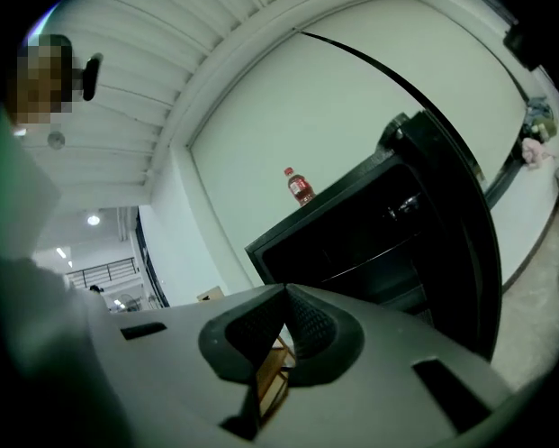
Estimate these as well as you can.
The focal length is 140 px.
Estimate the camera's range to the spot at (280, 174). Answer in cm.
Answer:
The depth is 84.5 centimeters.
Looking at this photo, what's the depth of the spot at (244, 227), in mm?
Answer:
Depth: 1044 millimeters.
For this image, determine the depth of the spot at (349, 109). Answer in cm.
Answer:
Approximately 58.4 centimeters.
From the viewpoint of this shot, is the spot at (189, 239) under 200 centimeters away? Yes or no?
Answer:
Yes.
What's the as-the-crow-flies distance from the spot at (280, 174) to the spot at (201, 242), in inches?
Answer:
It's about 32.9 inches.
